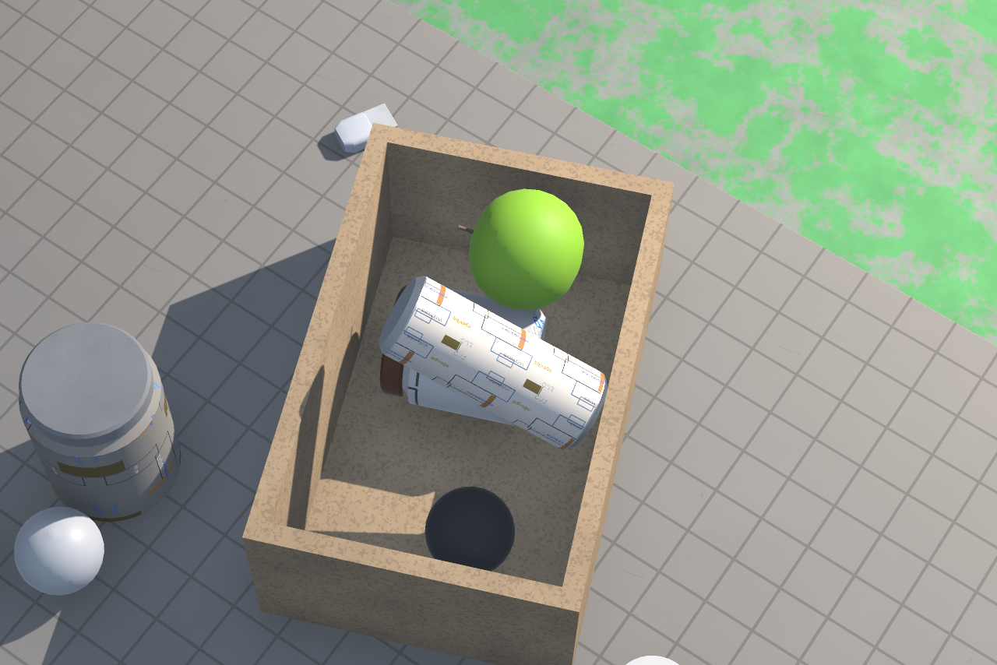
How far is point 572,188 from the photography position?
4.224 ft

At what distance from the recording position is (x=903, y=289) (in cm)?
215.2

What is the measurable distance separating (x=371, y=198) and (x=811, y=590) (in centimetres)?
37.7

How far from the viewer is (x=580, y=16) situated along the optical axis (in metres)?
2.32

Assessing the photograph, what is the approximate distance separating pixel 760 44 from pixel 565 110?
2.990ft

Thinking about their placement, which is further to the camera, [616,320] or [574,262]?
[616,320]

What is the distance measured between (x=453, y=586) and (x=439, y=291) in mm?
174

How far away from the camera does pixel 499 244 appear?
1.24 metres

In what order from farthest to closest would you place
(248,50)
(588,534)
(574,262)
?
1. (248,50)
2. (574,262)
3. (588,534)

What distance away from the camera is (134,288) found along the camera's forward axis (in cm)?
137.2

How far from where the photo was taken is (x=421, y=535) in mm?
1284

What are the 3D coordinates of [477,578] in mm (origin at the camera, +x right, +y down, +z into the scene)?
(-12, 141, 1145)

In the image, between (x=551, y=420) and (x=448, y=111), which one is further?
(x=448, y=111)

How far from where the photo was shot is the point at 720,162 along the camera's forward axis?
222.8 centimetres

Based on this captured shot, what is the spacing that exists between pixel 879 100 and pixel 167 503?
4.045 feet

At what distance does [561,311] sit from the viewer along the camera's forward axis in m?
1.36

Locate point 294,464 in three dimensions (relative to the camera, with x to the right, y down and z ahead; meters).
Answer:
(-0.123, 0.080, 1.202)
